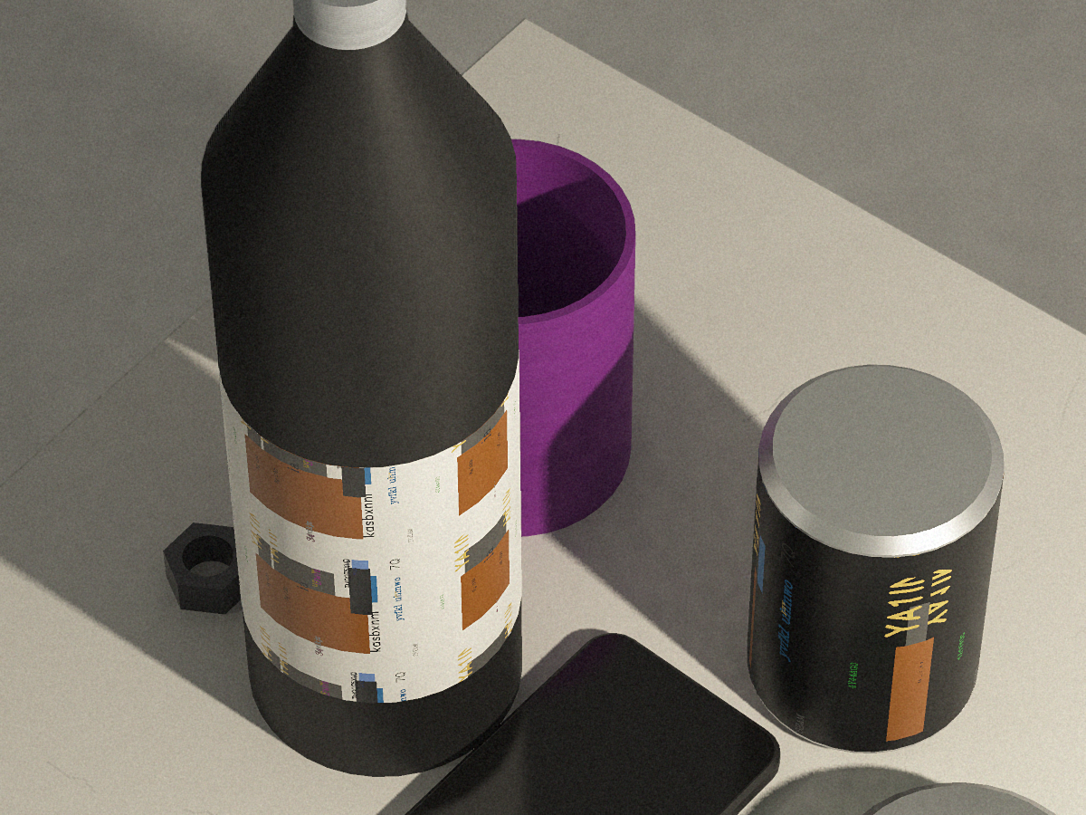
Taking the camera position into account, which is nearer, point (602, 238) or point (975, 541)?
point (975, 541)

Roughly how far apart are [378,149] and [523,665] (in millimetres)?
271

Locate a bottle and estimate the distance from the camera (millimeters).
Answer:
(370,390), 1161 millimeters

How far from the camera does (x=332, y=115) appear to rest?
1110mm

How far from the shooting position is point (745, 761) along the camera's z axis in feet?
4.267

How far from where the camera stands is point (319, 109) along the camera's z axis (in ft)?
3.642

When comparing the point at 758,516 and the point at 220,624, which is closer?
the point at 758,516

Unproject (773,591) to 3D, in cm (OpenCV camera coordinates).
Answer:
(7.0, 5.6, 127.2)

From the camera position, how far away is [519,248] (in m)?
1.372

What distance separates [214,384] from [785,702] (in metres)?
0.238

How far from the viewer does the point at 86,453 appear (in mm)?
1391

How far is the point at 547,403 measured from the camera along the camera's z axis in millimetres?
1317

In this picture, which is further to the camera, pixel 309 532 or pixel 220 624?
pixel 220 624

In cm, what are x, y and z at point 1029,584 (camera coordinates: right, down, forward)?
(15.9, 5.8, 135.5)

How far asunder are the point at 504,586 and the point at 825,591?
9.9 cm

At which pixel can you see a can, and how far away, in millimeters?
(871, 556), 1230 millimeters

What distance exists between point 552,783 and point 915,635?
125 millimetres

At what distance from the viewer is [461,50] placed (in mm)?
2625

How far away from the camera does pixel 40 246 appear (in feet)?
8.267
